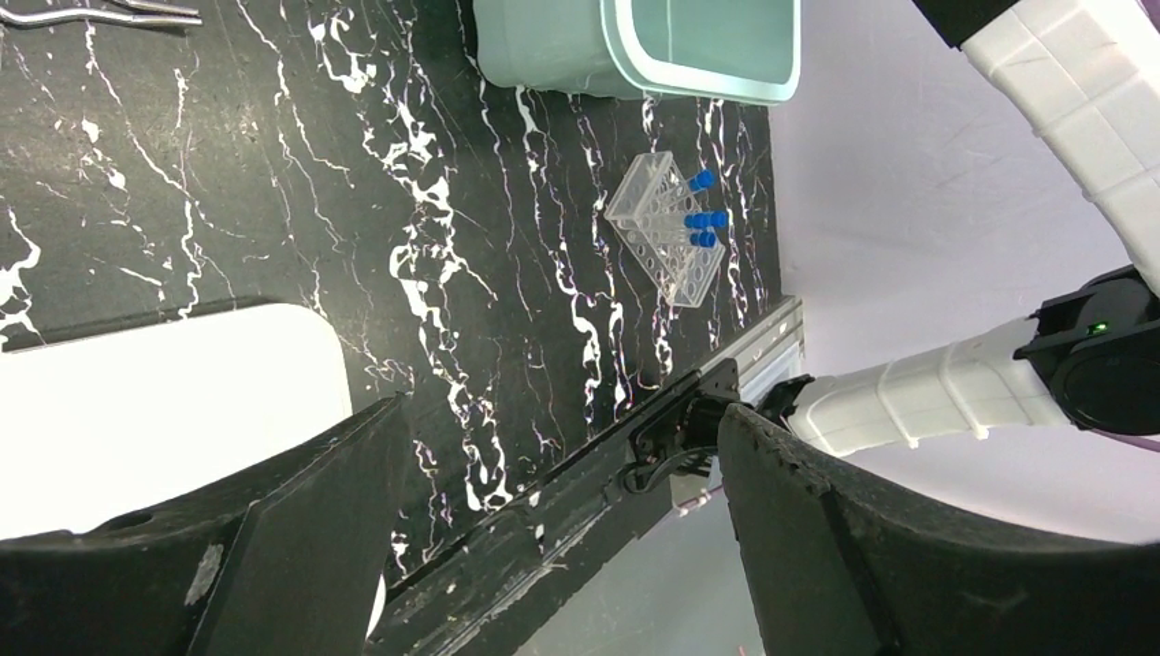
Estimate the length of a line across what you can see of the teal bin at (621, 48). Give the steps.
Physical span ≈ 22.8 cm
Edges: (479, 52), (799, 52)
Apparent span = 799 - 479 = 320 px
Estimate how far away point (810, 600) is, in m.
0.09
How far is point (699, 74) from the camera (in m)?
0.34
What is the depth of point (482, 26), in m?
0.39
